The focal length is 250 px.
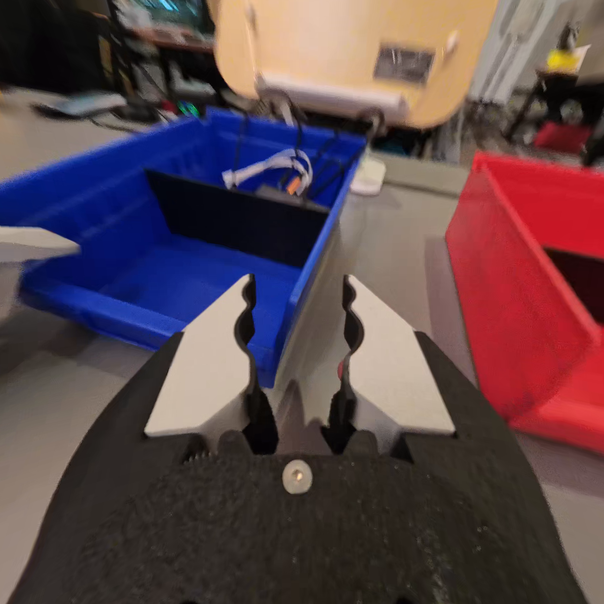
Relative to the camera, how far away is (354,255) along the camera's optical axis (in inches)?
12.37

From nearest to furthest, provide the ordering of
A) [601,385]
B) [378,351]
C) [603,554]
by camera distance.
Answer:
1. [378,351]
2. [603,554]
3. [601,385]

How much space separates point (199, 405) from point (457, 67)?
18.32 inches

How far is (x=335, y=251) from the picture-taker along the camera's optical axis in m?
0.315

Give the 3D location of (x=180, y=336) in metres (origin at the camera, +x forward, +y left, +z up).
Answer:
(0.090, 0.043, -0.012)

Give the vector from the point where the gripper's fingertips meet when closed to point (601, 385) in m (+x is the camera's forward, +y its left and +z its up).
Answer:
(0.062, -0.253, -0.086)

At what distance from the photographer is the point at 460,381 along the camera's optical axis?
7.3 centimetres

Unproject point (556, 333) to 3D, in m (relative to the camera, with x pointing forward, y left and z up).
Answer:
(0.138, -0.138, -0.017)

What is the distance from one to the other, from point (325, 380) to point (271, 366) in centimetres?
6.9

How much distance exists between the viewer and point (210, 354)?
83 mm

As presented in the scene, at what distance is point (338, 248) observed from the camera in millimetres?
322

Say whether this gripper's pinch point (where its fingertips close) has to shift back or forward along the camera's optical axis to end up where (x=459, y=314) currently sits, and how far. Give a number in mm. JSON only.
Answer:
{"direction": "forward", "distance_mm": 109}

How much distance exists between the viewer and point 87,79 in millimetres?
947

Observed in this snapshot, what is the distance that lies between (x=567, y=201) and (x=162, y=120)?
768 mm

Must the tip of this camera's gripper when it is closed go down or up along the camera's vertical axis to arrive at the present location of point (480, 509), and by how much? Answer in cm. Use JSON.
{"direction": "down", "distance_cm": 5.5}

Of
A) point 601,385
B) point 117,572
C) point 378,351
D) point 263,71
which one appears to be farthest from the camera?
point 263,71

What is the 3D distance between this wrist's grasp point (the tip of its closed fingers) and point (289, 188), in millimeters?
200

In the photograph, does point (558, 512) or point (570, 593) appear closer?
point (570, 593)

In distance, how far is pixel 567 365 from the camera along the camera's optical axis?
128 millimetres

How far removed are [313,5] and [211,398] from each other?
1.581 feet

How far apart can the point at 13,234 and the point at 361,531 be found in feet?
0.746

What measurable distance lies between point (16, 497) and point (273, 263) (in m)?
0.247

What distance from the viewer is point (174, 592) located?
0.037 metres

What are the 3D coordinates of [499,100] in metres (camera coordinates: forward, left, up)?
(4.596, -3.586, 3.654)

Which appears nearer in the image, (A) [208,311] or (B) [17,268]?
(A) [208,311]

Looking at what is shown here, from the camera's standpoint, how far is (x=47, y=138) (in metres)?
0.473

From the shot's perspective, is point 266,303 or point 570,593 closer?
point 570,593
